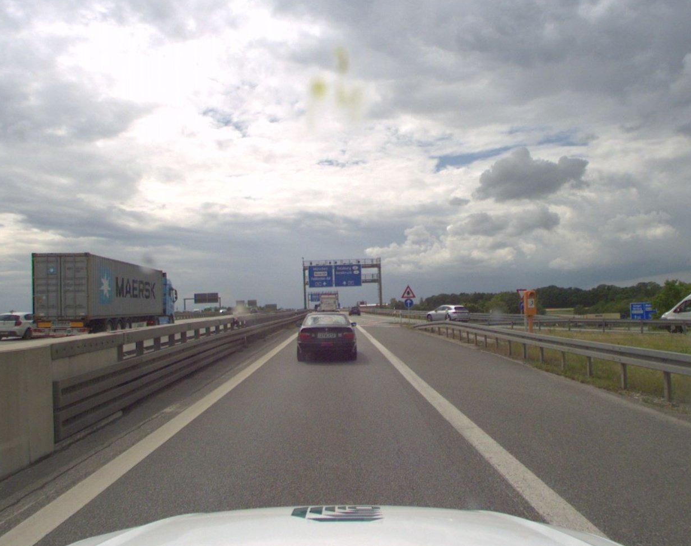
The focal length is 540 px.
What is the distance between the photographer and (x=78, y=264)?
22.3 metres

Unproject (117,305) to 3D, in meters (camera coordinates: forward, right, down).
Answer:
(26.87, -11.47, 1.64)

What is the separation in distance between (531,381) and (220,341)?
828 cm

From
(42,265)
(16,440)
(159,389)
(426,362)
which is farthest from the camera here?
(42,265)

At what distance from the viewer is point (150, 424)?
703 cm

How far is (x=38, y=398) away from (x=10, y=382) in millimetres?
497

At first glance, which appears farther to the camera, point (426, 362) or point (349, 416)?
point (426, 362)

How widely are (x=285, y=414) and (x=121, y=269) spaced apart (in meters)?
22.8

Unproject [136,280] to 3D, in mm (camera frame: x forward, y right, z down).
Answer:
(29994, -11722, 423)

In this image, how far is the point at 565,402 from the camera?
26.8 feet

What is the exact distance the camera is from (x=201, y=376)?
11.8 meters

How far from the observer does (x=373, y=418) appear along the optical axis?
7129mm

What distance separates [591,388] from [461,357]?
6005mm

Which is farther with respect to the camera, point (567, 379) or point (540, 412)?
point (567, 379)

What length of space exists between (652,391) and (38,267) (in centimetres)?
2206

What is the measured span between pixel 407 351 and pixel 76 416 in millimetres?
12175

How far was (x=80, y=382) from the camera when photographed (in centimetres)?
632

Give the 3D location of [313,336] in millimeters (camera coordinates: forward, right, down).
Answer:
(13750, -844, 1622)

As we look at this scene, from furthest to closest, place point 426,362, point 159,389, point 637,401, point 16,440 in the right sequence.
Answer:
point 426,362 > point 159,389 > point 637,401 > point 16,440

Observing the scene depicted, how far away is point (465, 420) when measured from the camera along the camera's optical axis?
698cm

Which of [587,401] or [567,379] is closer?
[587,401]

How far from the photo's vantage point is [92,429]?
6.52m

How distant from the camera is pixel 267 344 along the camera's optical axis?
21.7 meters
